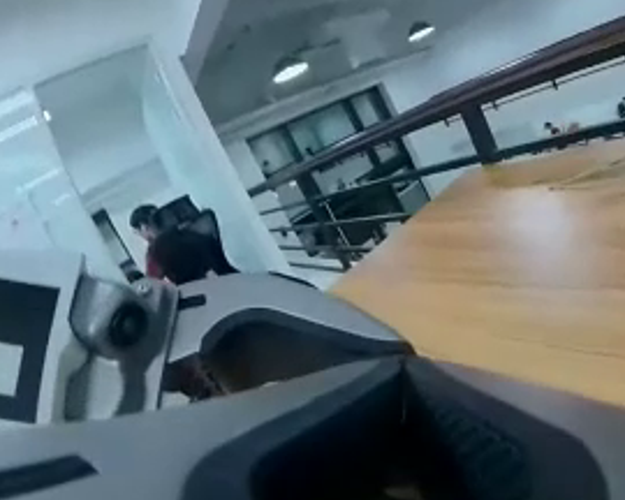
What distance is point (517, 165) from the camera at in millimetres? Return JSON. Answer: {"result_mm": 693}
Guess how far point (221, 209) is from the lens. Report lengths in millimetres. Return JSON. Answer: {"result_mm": 2713}
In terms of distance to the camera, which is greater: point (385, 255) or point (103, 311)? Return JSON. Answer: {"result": "point (385, 255)"}
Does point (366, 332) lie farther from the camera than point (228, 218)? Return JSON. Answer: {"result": false}
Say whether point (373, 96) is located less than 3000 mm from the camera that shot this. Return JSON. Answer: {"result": false}
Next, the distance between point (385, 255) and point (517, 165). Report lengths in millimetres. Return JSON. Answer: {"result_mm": 382}
